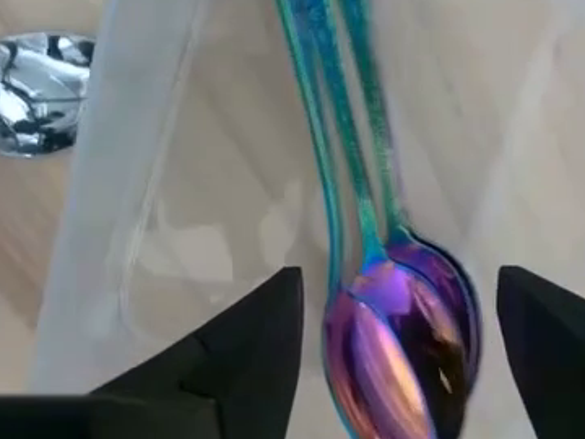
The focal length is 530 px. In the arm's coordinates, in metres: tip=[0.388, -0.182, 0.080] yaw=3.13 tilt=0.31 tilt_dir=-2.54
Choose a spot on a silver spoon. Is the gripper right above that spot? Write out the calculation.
Silver spoon: pixel (10, 103)
Spot straight below the gripper: (330, 204)
Gap right in the image: about -0.092 m
Gap up in the image: about 0.037 m
Image right, in the arm's axes = (cos(yaw), sin(yaw)) = (cos(3.13), sin(3.13)) = (-1.000, 0.012)
Image up, in the arm's axes = (-sin(yaw), cos(yaw)) = (-0.012, -1.000)
Move = gap right * image right + gap up * image up = -0.092 * (-1.000, 0.012) + 0.037 * (-0.012, -1.000) = (0.092, -0.038) m
Goal = tip + move = (0.388, -0.182) + (0.092, -0.038) = (0.480, -0.220) m
Length of the move = sqrt(0.092^2 + (-0.038)^2) = 0.100 m
Lined up (within 0.02 m)? 0.100 >= 0.02, so no
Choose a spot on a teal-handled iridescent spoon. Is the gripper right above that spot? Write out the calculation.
Teal-handled iridescent spoon: pixel (415, 251)
Spot straight below the gripper: (330, 204)
Gap right in the image: about 0.027 m
Gap up in the image: about -0.015 m
Image right, in the arm's axes = (cos(yaw), sin(yaw)) = (cos(3.13), sin(3.13)) = (-1.000, 0.012)
Image up, in the arm's axes = (-sin(yaw), cos(yaw)) = (-0.012, -1.000)
Move = gap right * image right + gap up * image up = 0.027 * (-1.000, 0.012) + (-0.015) * (-0.012, -1.000) = (-0.027, 0.015) m
Goal = tip + move = (0.388, -0.182) + (-0.027, 0.015) = (0.361, -0.167) m
Length of the move = sqrt((-0.027)^2 + 0.015^2) = 0.031 m
Lined up (within 0.02 m)? 0.031 >= 0.02, so no
